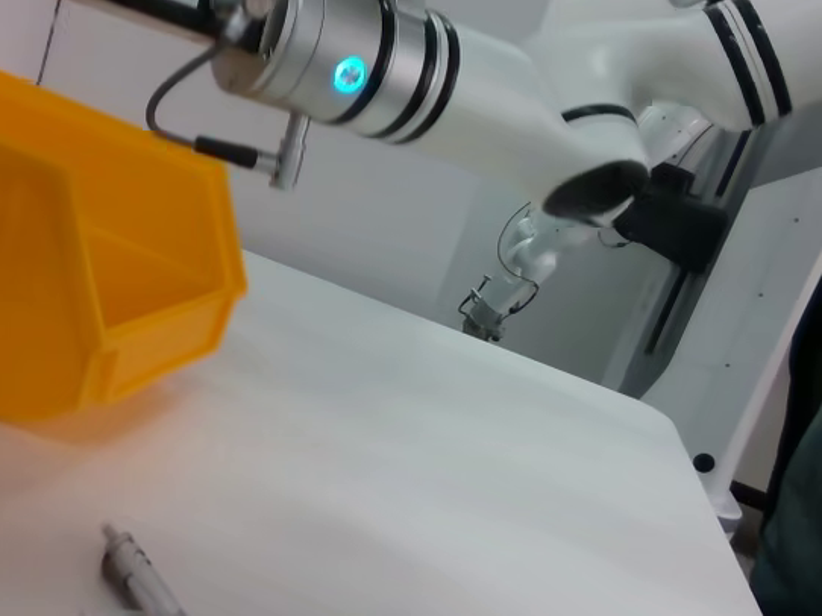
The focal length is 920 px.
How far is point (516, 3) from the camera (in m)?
0.76
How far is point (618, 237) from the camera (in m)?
2.14
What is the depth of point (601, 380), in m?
2.19
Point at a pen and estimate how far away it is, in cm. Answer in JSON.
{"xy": [141, 575], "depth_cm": 31.5}
